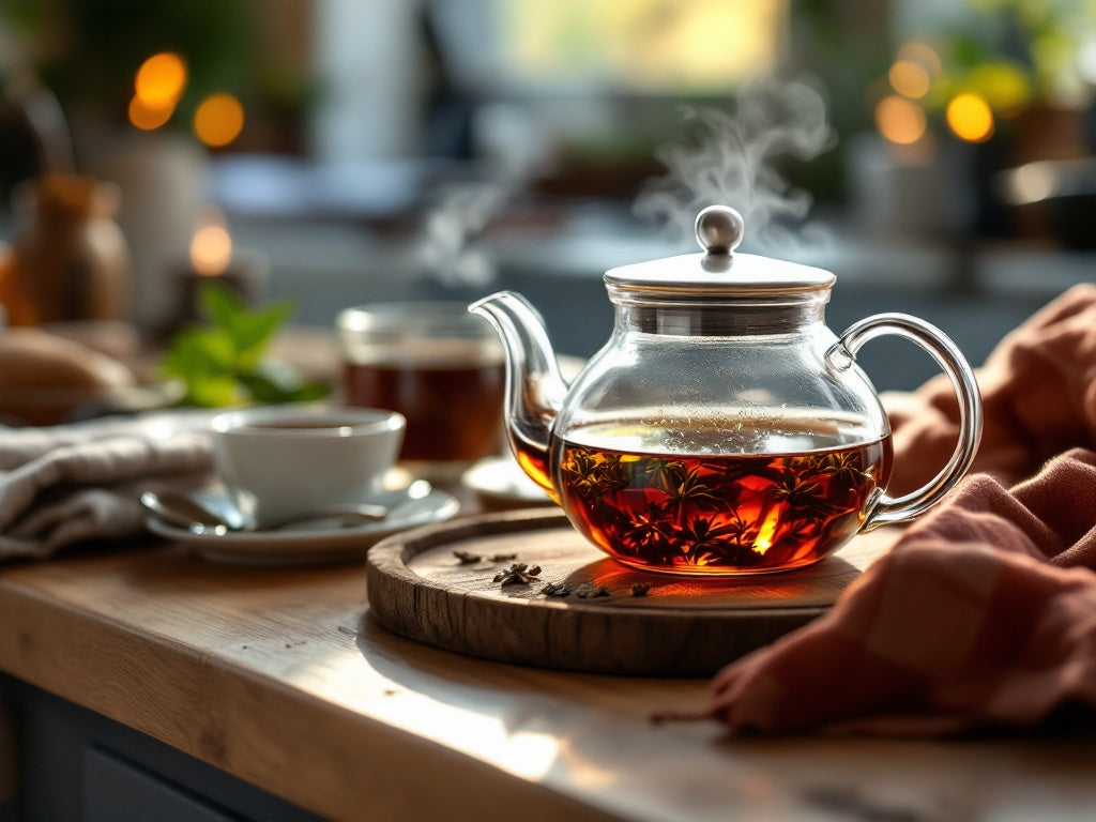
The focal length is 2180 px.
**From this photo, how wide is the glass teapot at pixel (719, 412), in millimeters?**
Approximately 213 mm.

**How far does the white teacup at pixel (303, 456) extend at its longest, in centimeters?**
Approximately 9.7 cm.

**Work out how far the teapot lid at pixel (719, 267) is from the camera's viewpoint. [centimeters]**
Approximately 97.5 cm.

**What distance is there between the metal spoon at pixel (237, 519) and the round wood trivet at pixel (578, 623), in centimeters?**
Approximately 30.4 cm.

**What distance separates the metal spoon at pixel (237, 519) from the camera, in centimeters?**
Approximately 115.9 cm.

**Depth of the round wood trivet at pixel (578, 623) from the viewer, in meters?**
Approximately 0.915 m.

